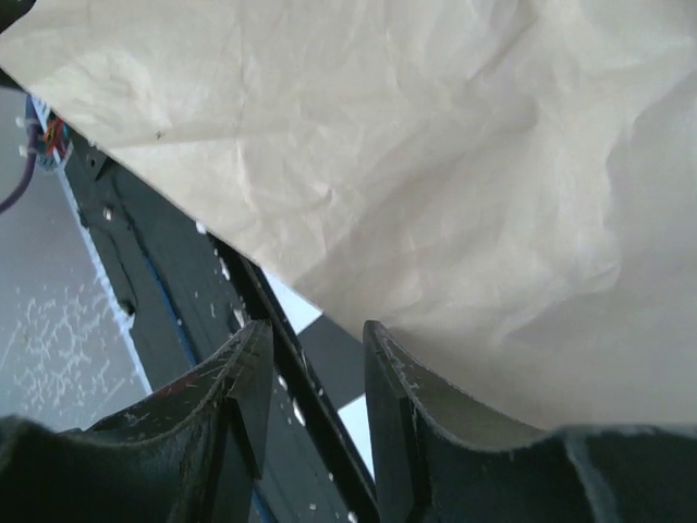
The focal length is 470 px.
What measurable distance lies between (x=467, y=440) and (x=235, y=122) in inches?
5.33

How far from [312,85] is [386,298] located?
2.98 inches

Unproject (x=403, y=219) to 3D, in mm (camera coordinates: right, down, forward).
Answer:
(17, -13, 149)

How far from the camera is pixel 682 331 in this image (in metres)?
0.117

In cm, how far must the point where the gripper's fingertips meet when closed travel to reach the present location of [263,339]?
2.7

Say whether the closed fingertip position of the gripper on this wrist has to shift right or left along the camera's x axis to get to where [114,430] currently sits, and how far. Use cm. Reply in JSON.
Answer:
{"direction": "left", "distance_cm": 2.2}

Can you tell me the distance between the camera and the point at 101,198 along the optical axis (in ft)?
1.127

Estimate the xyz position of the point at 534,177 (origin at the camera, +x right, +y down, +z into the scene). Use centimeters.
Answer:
(5.2, -2.4, 13.3)

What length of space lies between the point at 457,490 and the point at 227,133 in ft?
0.468

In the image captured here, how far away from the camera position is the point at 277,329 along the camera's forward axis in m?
0.254

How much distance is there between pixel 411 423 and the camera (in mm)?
75

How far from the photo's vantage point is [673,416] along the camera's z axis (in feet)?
0.391

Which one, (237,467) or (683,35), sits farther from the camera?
(683,35)

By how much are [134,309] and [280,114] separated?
0.747 ft

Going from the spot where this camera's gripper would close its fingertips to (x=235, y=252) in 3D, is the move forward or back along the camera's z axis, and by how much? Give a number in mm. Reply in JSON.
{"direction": "forward", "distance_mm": 122}

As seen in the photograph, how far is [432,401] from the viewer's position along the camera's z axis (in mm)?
84

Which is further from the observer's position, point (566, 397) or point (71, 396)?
point (71, 396)

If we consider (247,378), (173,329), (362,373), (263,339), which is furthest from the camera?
(173,329)

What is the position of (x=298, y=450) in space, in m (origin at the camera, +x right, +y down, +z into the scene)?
(-0.027, 0.101, 0.249)

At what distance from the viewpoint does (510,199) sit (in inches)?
5.35

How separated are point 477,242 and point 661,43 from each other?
0.065 meters

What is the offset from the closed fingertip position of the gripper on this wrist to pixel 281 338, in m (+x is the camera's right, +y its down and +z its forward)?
(-0.026, 0.020, 0.105)

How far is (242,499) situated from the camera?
0.095 metres

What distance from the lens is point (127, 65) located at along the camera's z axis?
16.2 centimetres

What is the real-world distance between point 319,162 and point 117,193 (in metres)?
0.235

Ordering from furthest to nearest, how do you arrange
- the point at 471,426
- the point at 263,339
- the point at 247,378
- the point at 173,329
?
the point at 173,329
the point at 263,339
the point at 247,378
the point at 471,426

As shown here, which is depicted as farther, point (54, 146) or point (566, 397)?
point (54, 146)
